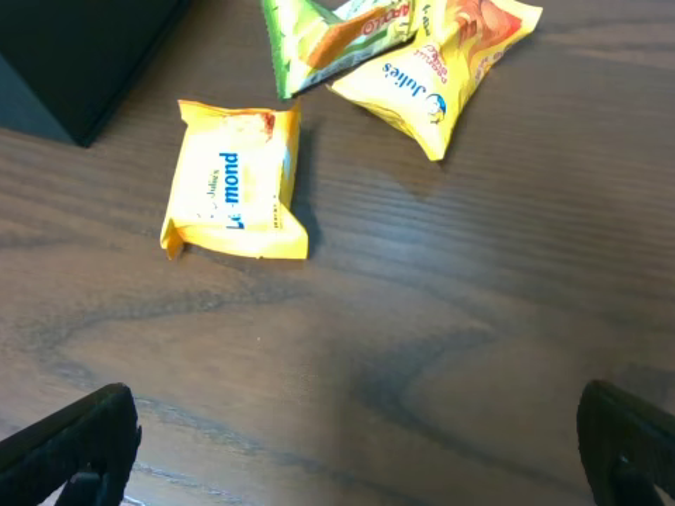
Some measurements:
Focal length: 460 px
Q: Let me know the depth of pixel (632, 467).
A: approximately 7.4 cm
Q: Compute the depth of pixel (144, 30) in camera coordinates.
A: approximately 24.0 cm
Q: what is distance of pixel (221, 224) to the camera
A: approximately 18.9 cm
Q: From where this photo was taken, how far away is pixel (65, 54)?
A: approximately 20.6 cm
